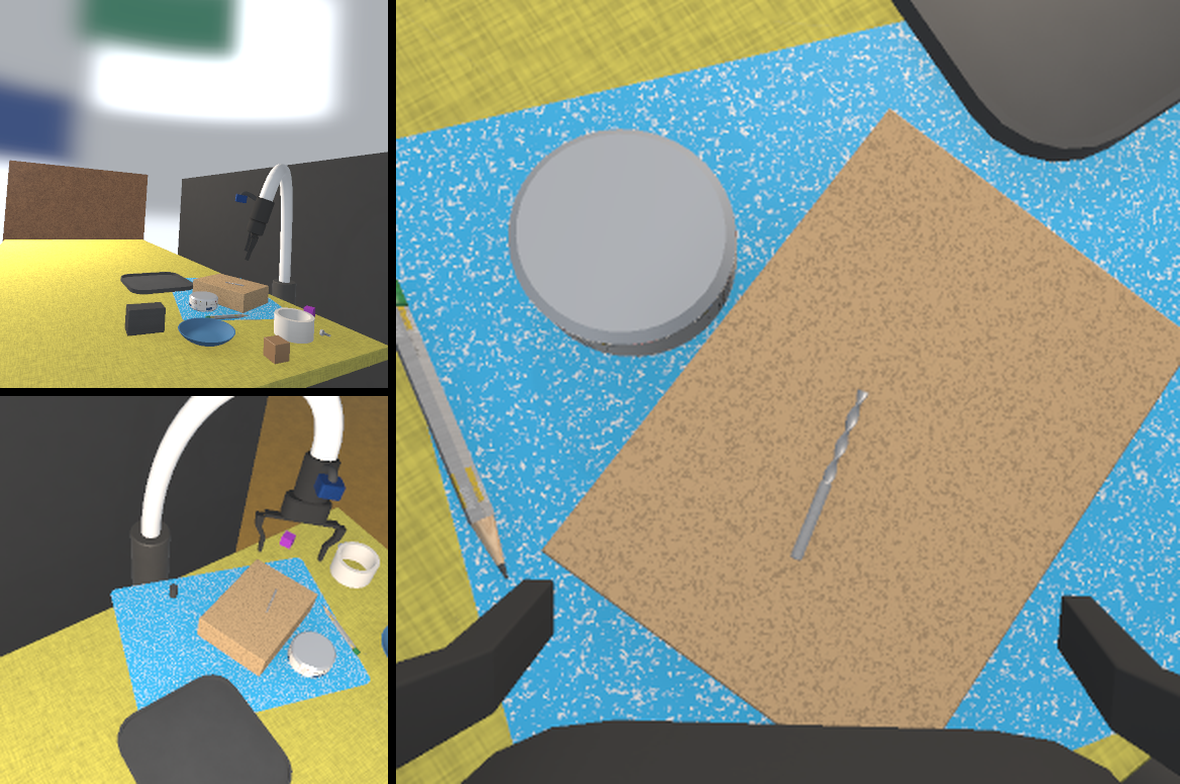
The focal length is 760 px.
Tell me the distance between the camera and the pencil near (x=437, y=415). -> 30.0 centimeters.
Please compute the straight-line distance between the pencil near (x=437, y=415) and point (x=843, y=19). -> 24.4 centimeters.
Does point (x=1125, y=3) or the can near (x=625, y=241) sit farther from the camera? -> Point (x=1125, y=3).
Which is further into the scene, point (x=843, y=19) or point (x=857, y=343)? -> Point (x=843, y=19).
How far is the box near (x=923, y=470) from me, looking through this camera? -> 26.4 centimeters.
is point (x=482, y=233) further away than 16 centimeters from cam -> Yes.
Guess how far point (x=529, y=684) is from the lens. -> 29.9 centimeters.
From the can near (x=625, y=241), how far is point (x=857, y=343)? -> 9.6 centimeters.
